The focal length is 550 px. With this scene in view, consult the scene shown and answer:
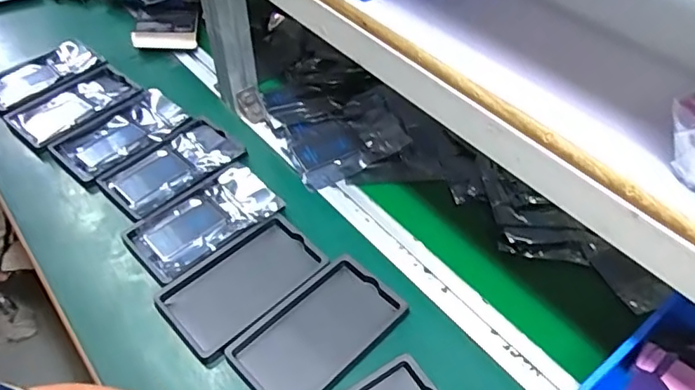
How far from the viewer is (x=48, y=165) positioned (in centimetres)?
67.8

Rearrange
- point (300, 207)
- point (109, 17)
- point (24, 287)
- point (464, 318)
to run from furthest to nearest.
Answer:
1. point (24, 287)
2. point (109, 17)
3. point (300, 207)
4. point (464, 318)

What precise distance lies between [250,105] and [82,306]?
1.089 feet

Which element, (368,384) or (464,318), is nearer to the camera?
(368,384)

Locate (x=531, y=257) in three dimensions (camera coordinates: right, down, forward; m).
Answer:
(0.196, 0.067, 0.587)

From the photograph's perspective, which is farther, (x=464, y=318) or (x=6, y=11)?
(x=6, y=11)

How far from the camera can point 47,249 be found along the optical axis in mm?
589

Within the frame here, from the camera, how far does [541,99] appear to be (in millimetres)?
446

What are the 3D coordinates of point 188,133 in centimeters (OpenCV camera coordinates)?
(-20.2, -7.8, 70.0)

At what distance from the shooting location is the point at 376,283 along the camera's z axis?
1.816ft

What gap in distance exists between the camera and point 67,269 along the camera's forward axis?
1.870 feet

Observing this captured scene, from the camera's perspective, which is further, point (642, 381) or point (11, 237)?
point (11, 237)

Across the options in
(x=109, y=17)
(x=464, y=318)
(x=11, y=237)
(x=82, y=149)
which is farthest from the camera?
(x=11, y=237)

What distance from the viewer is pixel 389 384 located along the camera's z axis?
0.49 meters

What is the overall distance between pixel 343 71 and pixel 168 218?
322 mm

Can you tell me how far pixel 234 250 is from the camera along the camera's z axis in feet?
1.94

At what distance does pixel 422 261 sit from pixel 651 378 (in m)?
0.23

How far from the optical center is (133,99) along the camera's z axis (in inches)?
29.25

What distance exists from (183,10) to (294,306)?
21.68 inches

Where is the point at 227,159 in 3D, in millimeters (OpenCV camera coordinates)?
(-146, -43, 674)

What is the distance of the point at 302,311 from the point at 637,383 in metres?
0.30

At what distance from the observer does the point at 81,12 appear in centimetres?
92.4

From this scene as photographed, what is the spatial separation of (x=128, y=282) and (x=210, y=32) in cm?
31.3
